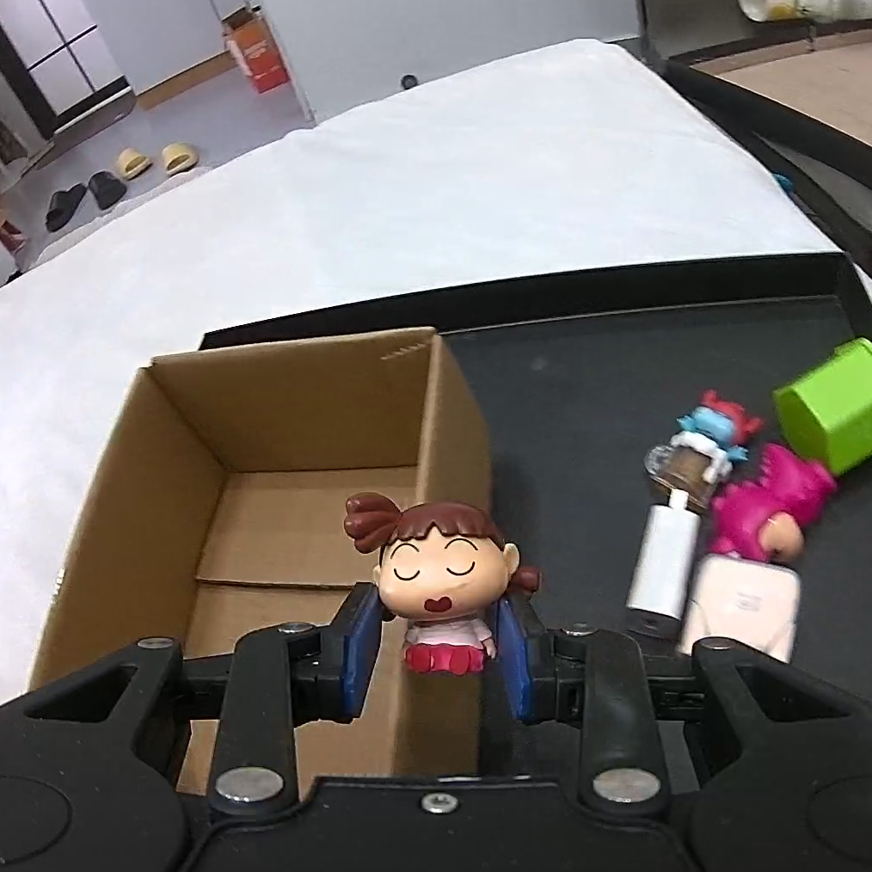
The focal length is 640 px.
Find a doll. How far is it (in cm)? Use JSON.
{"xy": [447, 563], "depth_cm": 12.8}
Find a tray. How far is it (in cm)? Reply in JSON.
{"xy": [581, 365], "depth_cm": 34.8}
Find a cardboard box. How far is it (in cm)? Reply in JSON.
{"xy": [208, 532], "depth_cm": 34.2}
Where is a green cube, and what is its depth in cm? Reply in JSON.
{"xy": [844, 408], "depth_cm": 24.1}
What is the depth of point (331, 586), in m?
0.306
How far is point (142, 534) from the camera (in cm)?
29.1
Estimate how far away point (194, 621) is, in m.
0.316
